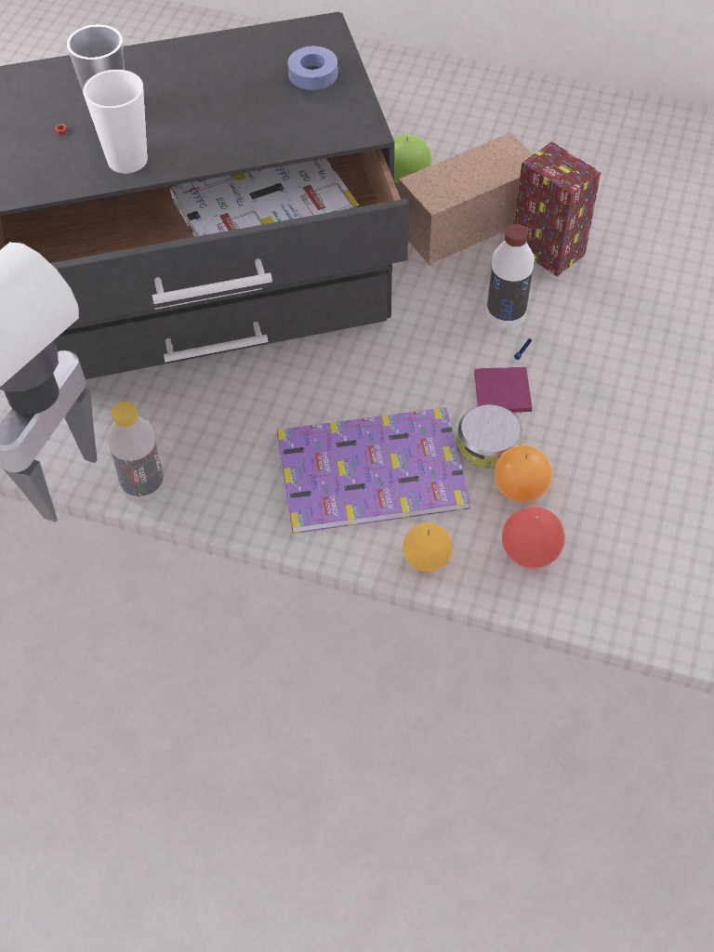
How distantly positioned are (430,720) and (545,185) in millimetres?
899

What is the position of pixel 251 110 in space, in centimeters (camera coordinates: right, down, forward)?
(-13.3, -46.0, 159.6)

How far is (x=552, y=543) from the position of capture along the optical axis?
5.018 feet

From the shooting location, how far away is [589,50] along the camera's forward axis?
2.070 m

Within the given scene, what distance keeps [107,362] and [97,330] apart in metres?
0.065

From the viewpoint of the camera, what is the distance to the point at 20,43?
7.181 ft

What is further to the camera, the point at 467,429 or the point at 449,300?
the point at 449,300

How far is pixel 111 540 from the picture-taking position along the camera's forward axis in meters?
2.331

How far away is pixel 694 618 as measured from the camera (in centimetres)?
153.6

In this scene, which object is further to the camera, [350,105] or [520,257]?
[520,257]

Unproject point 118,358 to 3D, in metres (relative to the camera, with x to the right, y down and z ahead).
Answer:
(-0.325, -0.160, 1.729)

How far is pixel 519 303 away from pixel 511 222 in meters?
0.200

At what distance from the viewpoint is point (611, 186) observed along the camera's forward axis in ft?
6.469

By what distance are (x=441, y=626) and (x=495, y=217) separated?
73.5cm

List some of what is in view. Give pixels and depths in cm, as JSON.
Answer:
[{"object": "bottle", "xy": [510, 279], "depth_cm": 172.5}, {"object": "box", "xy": [464, 197], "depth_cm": 181.7}]

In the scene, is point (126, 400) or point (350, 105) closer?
point (350, 105)

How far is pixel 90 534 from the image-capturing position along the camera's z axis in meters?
2.340

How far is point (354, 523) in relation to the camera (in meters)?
1.617
